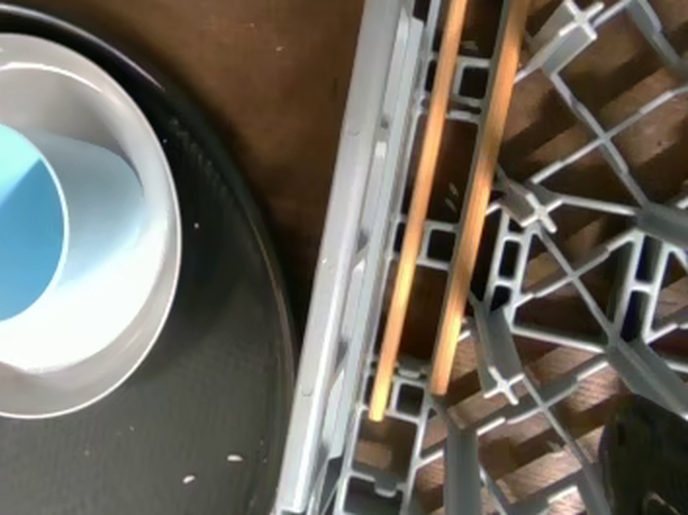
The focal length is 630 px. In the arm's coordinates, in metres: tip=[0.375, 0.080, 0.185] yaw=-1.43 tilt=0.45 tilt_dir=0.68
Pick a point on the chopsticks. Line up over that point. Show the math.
Chopsticks: pixel (498, 102)
Where the gripper would land: (377, 274)
Gap right in the image ≈ 0.042 m
Gap up in the image ≈ 0.065 m
Image right, in the arm's axes = (cos(yaw), sin(yaw)) = (cos(-1.43), sin(-1.43)) = (0.140, -0.990)
Image up, in the arm's axes = (-sin(yaw), cos(yaw)) = (0.990, 0.140)
Move = gap right × image right + gap up × image up = 0.042 × (0.140, -0.990) + 0.065 × (0.990, 0.140) = (0.070, -0.032) m
New position = tip + move = (0.375, 0.080) + (0.070, -0.032) = (0.445, 0.048) m
Length of the move = √(0.070² + (-0.032)²) = 0.077 m
Lined up already (within 0.02 m)? 0.077 ≥ 0.02, so no
